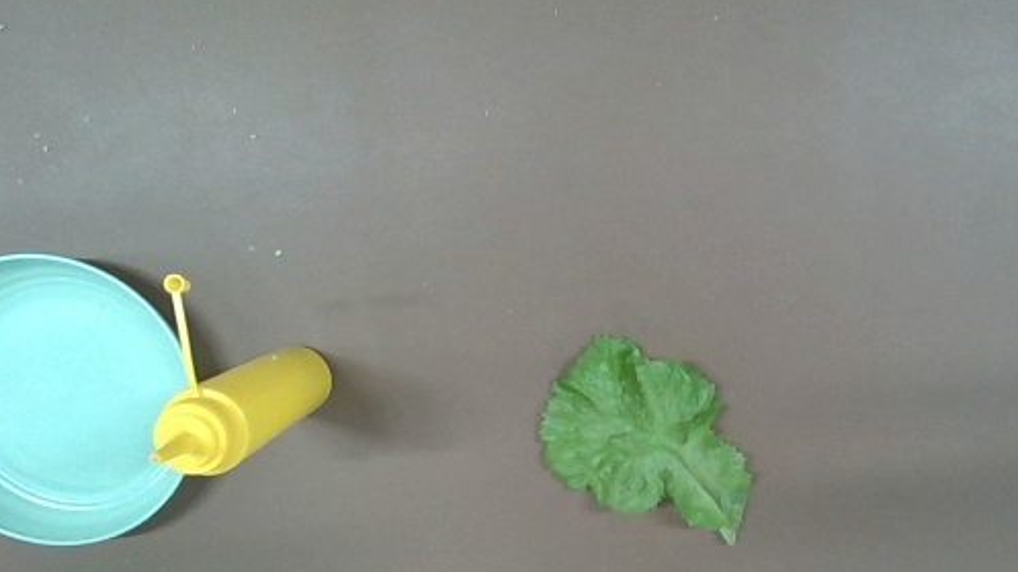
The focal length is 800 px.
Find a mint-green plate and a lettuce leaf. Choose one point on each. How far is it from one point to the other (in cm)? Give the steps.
Mint-green plate: pixel (64, 370), depth ≈ 53.7 cm
Lettuce leaf: pixel (629, 419), depth ≈ 53.9 cm
Gap in the image plane ≈ 38.8 cm
Depth gap = 53.9 − 53.7 = 0.2 cm
Distance = √(gap in the image plane² + depth gap²) = √(38.8² + 0.2²) = 38.8 cm
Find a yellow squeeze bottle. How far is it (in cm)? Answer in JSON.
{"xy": [228, 415], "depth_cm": 40.5}
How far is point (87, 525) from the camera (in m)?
0.542
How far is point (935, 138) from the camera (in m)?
0.521
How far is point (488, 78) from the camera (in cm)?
51.4
